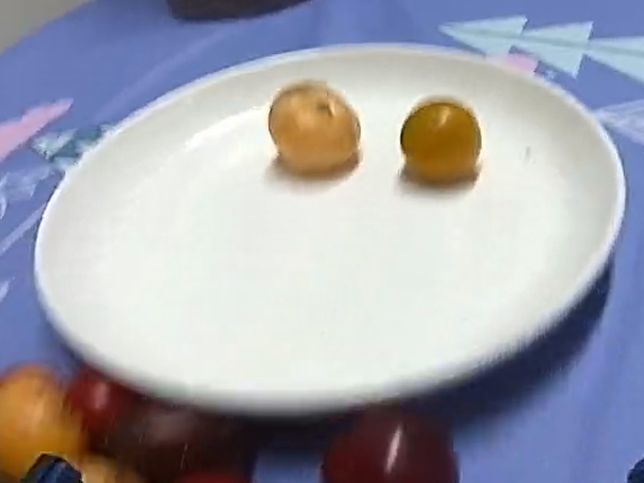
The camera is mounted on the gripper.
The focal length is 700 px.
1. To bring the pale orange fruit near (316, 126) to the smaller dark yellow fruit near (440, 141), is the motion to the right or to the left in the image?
Right
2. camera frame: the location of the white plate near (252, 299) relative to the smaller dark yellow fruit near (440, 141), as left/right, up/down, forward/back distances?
Left by 8 cm; down by 7 cm; back by 2 cm
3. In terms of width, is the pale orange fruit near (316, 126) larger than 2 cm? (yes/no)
Yes
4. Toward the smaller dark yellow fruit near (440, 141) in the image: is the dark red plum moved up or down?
Up
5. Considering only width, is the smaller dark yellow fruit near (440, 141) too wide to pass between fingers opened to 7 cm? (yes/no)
No
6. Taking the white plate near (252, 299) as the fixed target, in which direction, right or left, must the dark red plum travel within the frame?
Left
